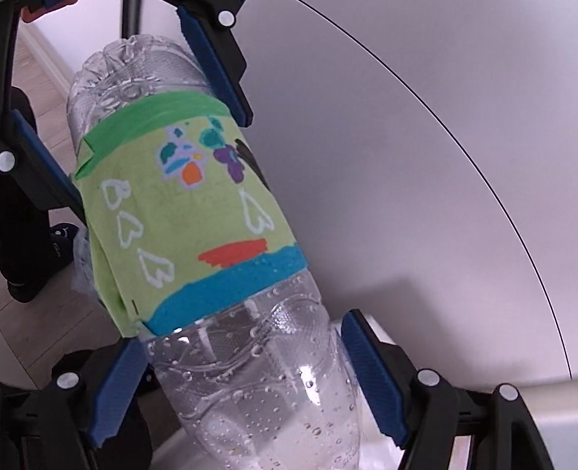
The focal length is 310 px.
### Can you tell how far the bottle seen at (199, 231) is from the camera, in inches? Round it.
3

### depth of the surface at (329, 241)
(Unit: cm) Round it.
52

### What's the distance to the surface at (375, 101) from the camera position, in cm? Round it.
32

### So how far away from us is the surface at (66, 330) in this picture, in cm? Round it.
61

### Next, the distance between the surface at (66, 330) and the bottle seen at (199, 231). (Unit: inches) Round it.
31

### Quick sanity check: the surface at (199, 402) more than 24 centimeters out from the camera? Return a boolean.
False

